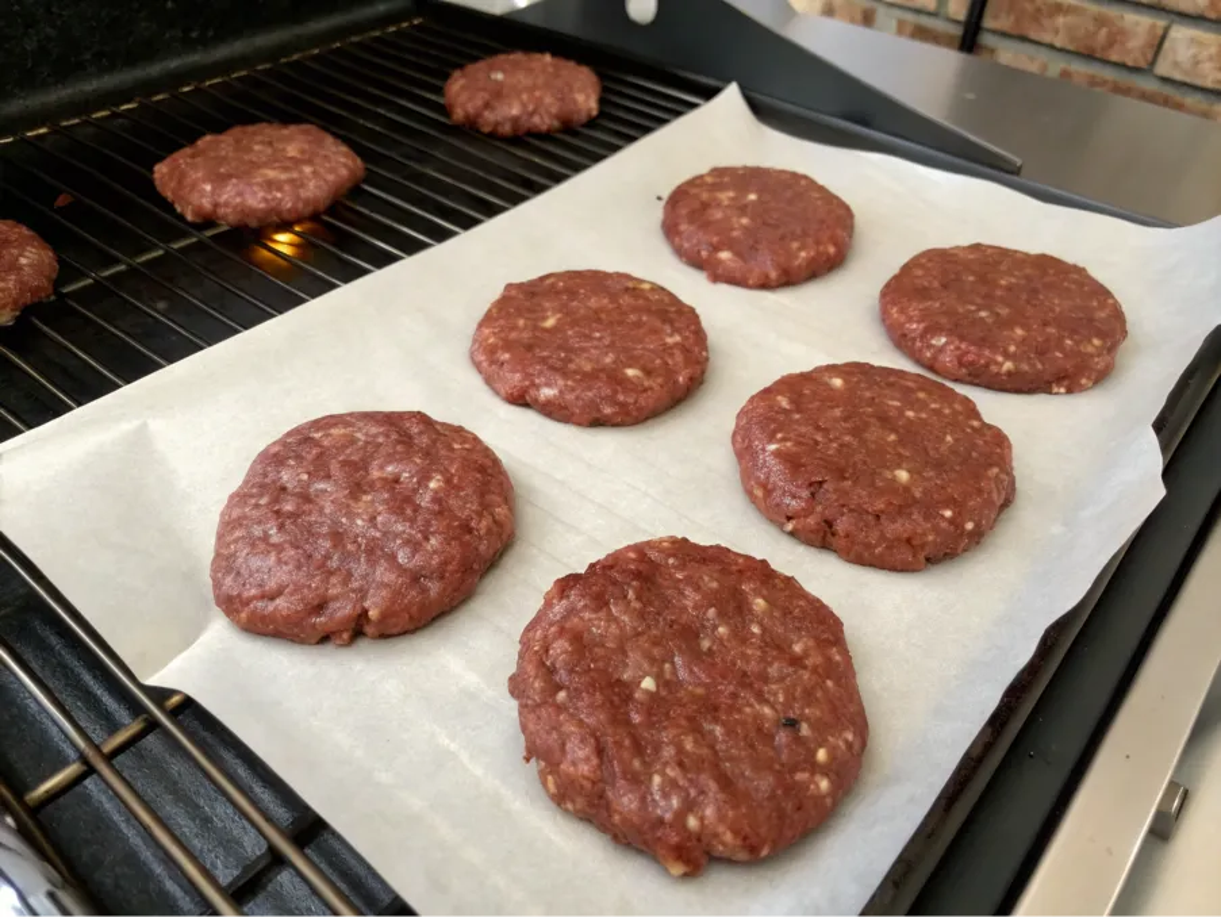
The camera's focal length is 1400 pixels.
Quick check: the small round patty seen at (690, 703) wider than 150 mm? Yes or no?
no
